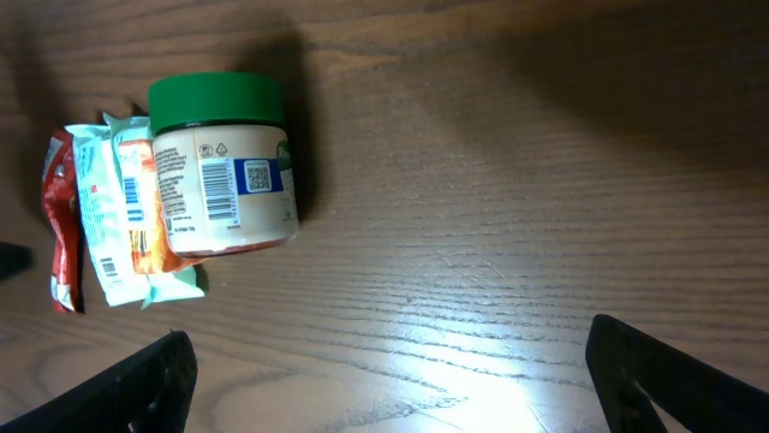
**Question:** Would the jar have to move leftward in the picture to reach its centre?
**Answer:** no

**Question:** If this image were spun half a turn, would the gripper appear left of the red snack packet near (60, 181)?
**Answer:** yes

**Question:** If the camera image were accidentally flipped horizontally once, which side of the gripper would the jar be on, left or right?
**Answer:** right

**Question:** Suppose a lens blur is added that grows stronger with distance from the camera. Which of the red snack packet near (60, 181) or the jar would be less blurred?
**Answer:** the jar

